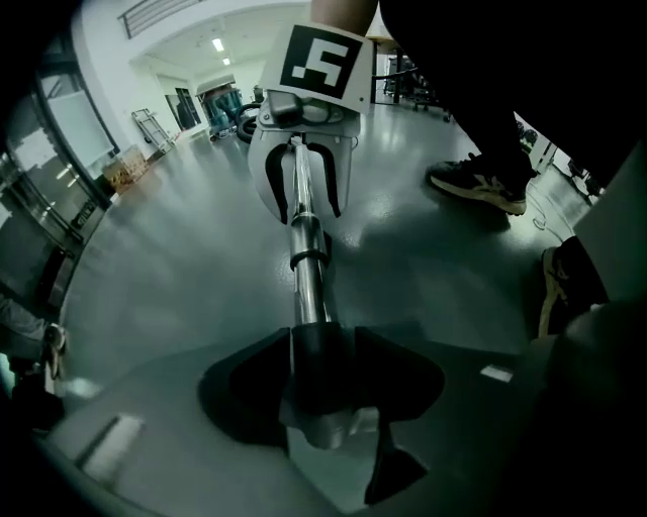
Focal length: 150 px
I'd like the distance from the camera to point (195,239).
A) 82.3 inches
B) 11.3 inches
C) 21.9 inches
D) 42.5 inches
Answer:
B
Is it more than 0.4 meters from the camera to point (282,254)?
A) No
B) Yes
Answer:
A
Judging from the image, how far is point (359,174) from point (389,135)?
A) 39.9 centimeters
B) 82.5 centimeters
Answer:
A
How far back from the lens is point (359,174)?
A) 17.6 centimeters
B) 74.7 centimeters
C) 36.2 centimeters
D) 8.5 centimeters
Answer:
C
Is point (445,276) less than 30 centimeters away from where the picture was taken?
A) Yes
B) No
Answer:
A
